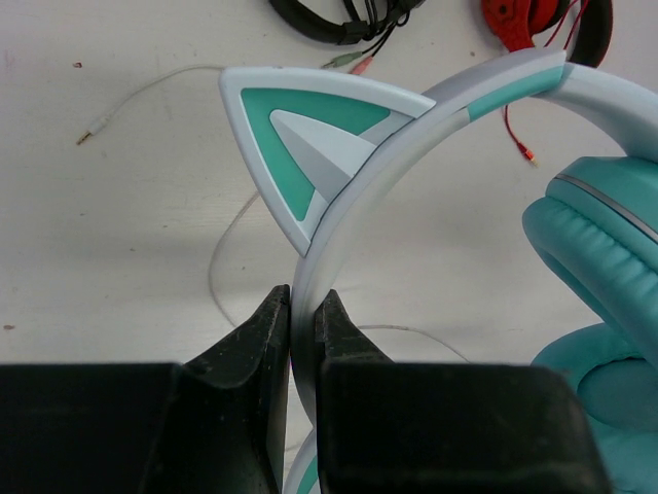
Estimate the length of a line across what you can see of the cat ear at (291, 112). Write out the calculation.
Real size: about 3.9 cm
Edge pixels: (240, 68), (358, 170)
Size in the image = sqrt((358 - 240)^2 + (170 - 68)^2) = 156 px
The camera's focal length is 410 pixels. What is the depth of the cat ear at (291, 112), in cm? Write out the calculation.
Depth = focal length * real size / size in the image = 410 * 3.9 / 156 = 10.2 cm
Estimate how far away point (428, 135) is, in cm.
10.2
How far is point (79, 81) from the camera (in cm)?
32.8
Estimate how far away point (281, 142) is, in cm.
10.7
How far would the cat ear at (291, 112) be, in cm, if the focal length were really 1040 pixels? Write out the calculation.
Depth = focal length * real size / size in the image = 1040 * 3.9 / 156 = 26.0 cm
